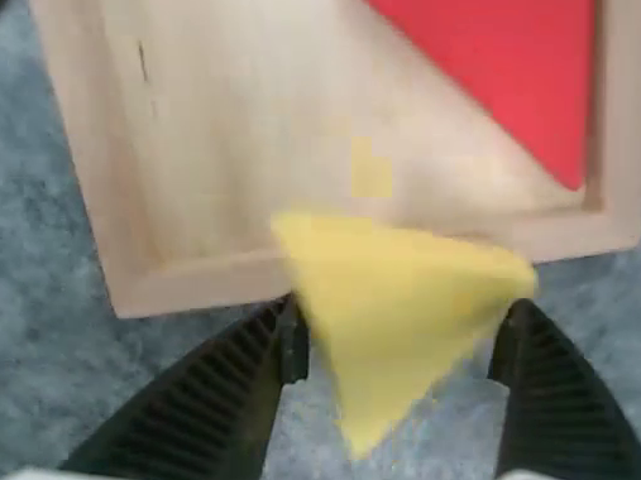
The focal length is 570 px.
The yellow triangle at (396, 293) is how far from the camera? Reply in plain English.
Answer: The depth of the yellow triangle at (396, 293) is 10.8 centimetres.
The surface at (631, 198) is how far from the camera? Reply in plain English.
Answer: The depth of the surface at (631, 198) is 12.9 centimetres.
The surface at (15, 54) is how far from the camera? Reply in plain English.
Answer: The depth of the surface at (15, 54) is 12.5 centimetres.
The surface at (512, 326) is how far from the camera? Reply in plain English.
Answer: The depth of the surface at (512, 326) is 11.0 centimetres.
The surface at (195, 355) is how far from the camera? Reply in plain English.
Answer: The depth of the surface at (195, 355) is 10.1 centimetres.
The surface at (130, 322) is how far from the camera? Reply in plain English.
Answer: The depth of the surface at (130, 322) is 14.6 centimetres.
